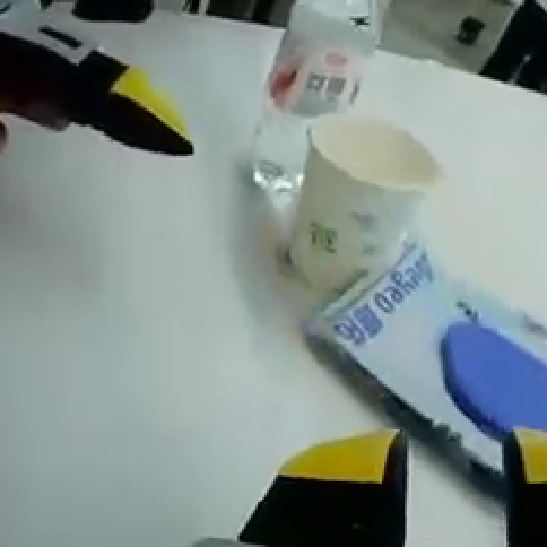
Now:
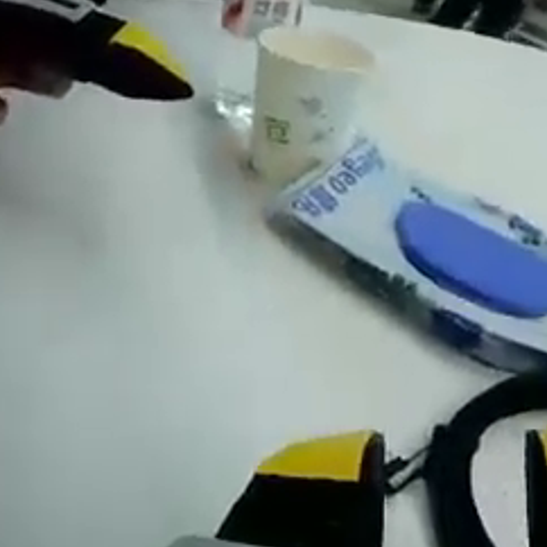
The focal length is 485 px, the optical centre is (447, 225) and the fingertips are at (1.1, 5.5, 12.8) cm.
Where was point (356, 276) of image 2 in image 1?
[396, 414]
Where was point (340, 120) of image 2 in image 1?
[393, 234]
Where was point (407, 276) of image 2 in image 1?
[451, 424]
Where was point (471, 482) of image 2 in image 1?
out of view
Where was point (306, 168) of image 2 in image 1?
[351, 278]
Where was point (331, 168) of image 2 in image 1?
[378, 282]
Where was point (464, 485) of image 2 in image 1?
out of view
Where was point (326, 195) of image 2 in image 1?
[371, 316]
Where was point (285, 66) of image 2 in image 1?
[339, 176]
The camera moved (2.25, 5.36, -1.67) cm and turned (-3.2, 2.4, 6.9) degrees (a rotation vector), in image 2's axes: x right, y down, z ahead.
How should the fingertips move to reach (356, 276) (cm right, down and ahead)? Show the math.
In image 1: (396, 414)
Lens distortion: too large to triangulate
Depth: about 23.9 cm
Right of the camera = (x - centre x) * depth / focal length = (356 - 447) * 23.9 / 485 = -4.5 cm
Down from the camera = (y - centre y) * depth / focal length = (276 - 225) * 23.9 / 485 = 2.5 cm
From the fingertips = (right, down, depth) - fingertips = (-4.5, 2.5, 23.9) - (1.1, 5.5, 12.8) = (-5.6, -3.0, 11.1) cm
Between the fingers? no
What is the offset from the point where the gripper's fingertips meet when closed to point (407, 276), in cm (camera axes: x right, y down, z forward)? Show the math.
In image 1: (451, 424)
Lens distortion: too large to triangulate
Depth: about 22.4 cm
Right of the camera = (x - centre x) * depth / focal length = (407 - 447) * 22.4 / 485 = -1.8 cm
Down from the camera = (y - centre y) * depth / focal length = (276 - 225) * 22.4 / 485 = 2.4 cm
From the fingertips = (right, down, depth) - fingertips = (-1.8, 2.4, 22.4) - (1.1, 5.5, 12.8) = (-2.9, -3.1, 9.6) cm
Between the fingers? no
